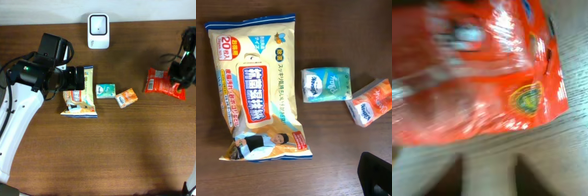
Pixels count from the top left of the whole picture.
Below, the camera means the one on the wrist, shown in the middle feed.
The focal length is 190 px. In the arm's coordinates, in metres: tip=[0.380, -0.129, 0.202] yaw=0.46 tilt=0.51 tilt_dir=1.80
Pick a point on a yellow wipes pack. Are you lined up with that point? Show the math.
Yellow wipes pack: pixel (257, 85)
Going straight down, the gripper lands at: (250, 125)
Error right in the image ≈ 0.011 m
Error up in the image ≈ 0.058 m
Image right, in the arm's axes = (cos(yaw), sin(yaw)) = (cos(0.46), sin(0.46)) = (0.896, 0.444)
Image up, in the arm's axes = (-sin(yaw), cos(yaw)) = (-0.444, 0.896)
Move = error right × image right + error up × image up = 0.011 × (0.896, 0.444) + 0.058 × (-0.444, 0.896) = (-0.016, 0.057) m
New position = tip + move = (0.380, -0.129) + (-0.016, 0.057) = (0.364, -0.072) m
Length of the move = √((-0.016)² + 0.057²) = 0.059 m
Lined up (within 0.02 m)? 0.059 ≥ 0.02, so no
